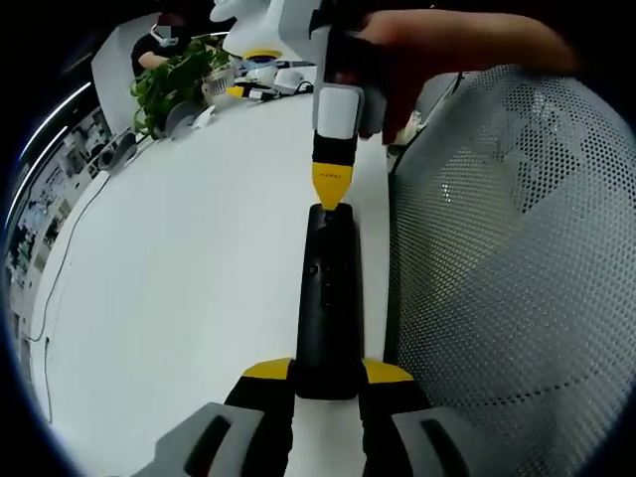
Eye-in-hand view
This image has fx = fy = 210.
Depth to the white table seen at x=199, y=258, please. -> The depth is 6.6 inches.
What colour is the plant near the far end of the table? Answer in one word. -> Green
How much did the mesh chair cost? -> The photo can't tell.
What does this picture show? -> A gripper with yellow-tipped fingers holds one end of a long black object over a white table, while another yellow-tipped device held by a hand touches the other end.
How far back from the lens is the black remote control seen at x=329, y=288? -> Roughly 5.3 inches.
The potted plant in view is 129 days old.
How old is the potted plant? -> 129 days
